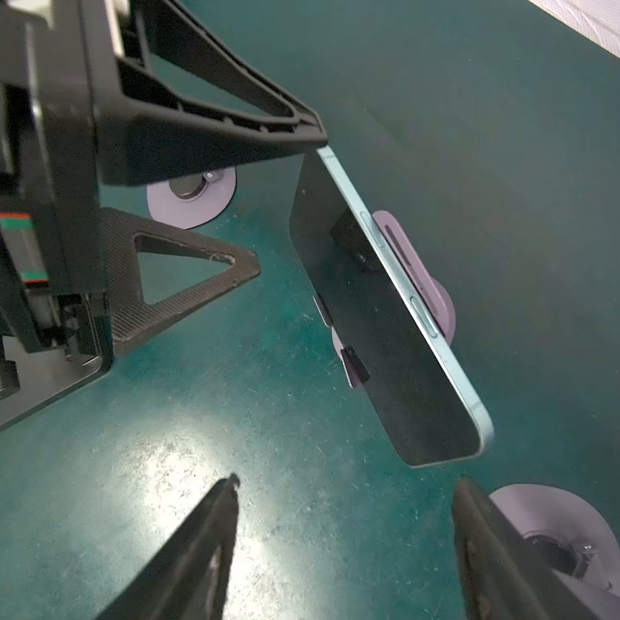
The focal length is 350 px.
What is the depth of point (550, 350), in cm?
23.0
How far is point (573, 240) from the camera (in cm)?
24.6
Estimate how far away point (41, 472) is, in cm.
26.4
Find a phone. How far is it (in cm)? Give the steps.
Position in the image: (431, 409)
Endpoints: (299, 178), (454, 459)
Apparent span = √((454 - 299)² + (459 - 178)²) = 321 px
Actual span ≈ 14.4 cm
Distance = focal length × actual span / apparent span = 350 × 14.4 / 321 = 15.7 cm
